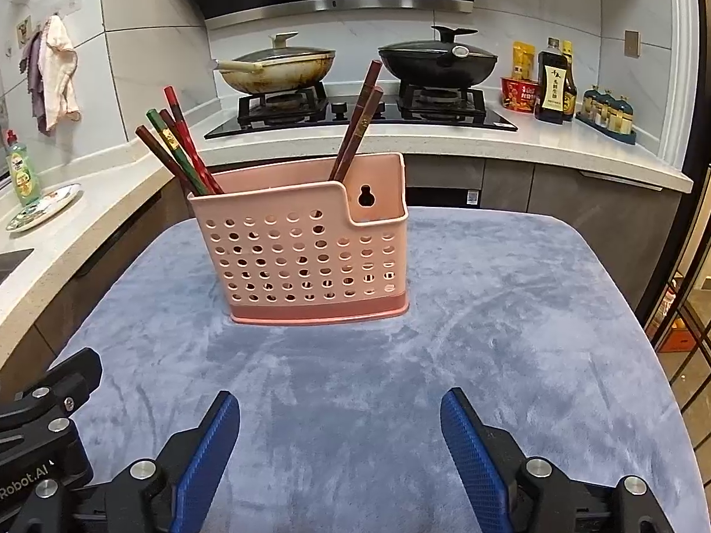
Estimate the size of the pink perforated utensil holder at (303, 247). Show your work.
Physical size ≈ 18.0 cm
Edge pixels: (208, 251), (406, 233)
Size in pixels = √((406 − 208)² + (251 − 233)²) = 199 px
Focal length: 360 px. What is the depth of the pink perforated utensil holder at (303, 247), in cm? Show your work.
Distance from the camera = focal length × physical size / size in pixels = 360 × 18.0 / 199 = 32.6 cm
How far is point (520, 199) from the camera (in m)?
0.73
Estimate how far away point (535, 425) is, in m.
0.24
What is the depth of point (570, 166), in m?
0.64
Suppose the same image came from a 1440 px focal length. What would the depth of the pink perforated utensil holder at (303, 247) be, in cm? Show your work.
Distance from the camera = focal length × physical size / size in pixels = 1440 × 18.0 / 199 = 130.3 cm
